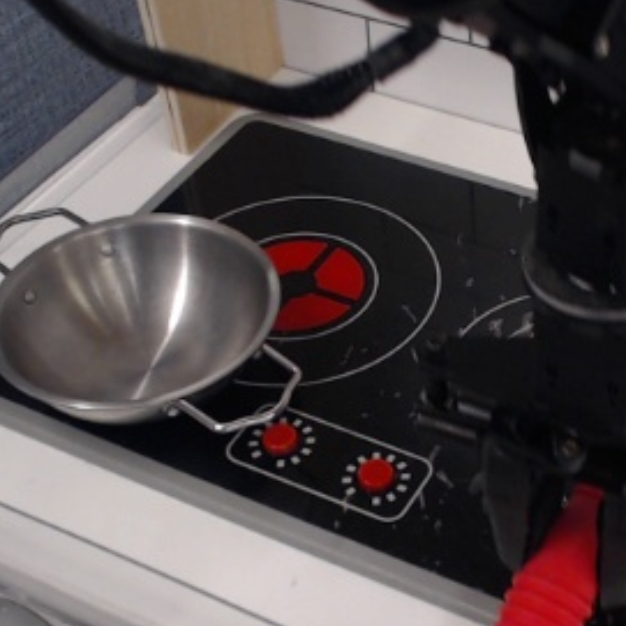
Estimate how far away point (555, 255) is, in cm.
32.9
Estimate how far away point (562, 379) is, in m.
0.352
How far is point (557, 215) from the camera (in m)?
0.321
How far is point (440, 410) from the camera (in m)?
0.390
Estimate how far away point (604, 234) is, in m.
0.314
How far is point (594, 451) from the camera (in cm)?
37.5
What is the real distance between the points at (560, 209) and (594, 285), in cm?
2.0
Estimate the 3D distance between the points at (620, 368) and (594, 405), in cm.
1.6
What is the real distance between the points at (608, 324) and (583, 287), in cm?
1.1
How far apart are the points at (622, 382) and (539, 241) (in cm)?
4.1
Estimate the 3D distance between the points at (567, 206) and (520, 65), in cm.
3.4
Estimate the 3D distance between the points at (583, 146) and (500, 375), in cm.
8.1
